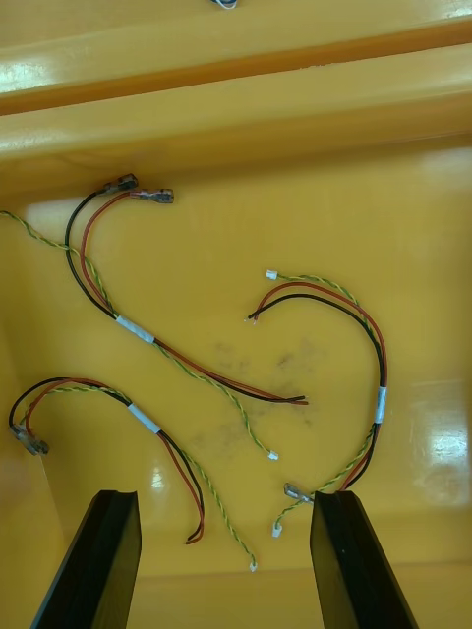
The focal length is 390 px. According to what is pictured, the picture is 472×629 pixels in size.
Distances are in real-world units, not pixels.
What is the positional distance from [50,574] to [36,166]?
0.252 meters

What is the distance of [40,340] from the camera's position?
0.226 meters

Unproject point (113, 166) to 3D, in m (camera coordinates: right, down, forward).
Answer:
(-0.054, -0.071, 0.185)

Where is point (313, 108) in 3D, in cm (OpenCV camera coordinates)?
(2.9, -7.0, 13.1)

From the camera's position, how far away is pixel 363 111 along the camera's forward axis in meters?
0.135

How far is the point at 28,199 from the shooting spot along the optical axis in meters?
0.205

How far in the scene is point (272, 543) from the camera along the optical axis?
0.838 feet

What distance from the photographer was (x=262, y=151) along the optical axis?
185 millimetres

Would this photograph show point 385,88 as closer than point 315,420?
Yes

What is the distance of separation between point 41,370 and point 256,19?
0.675ft

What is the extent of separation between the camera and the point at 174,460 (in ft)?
0.793

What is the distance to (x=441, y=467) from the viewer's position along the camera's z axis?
23.6 centimetres

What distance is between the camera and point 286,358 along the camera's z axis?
0.728ft

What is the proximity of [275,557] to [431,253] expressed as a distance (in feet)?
0.713

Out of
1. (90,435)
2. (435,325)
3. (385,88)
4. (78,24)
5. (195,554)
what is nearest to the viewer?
(385,88)

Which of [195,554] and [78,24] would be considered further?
[195,554]

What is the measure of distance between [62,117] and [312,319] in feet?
0.494

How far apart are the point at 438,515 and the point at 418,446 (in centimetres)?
5.4

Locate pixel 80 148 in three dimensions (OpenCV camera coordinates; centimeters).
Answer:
(-5.3, -6.0, 13.9)

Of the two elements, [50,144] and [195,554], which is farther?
[195,554]

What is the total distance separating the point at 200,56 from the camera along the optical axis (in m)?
0.129

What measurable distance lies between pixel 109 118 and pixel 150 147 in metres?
0.020

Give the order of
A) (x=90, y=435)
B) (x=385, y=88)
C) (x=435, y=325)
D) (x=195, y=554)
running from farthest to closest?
(x=195, y=554) → (x=90, y=435) → (x=435, y=325) → (x=385, y=88)
